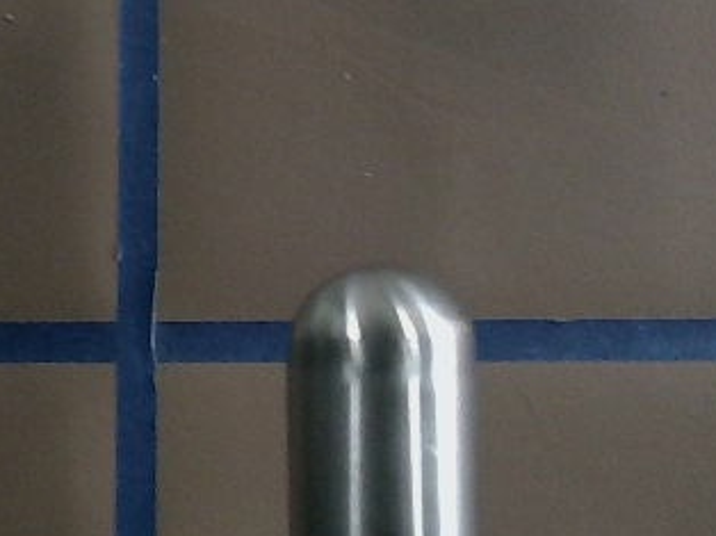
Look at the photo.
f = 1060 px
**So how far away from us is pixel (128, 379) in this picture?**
Estimated at 22.6 centimeters.

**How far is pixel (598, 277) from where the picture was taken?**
Roughly 22.6 centimeters from the viewpoint.

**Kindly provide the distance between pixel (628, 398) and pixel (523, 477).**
Around 2.8 centimeters.

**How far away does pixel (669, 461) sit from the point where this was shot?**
The depth is 22.6 centimeters.

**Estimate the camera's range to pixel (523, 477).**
22.5 centimeters from the camera.

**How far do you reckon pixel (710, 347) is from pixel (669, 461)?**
I get 2.5 centimeters.

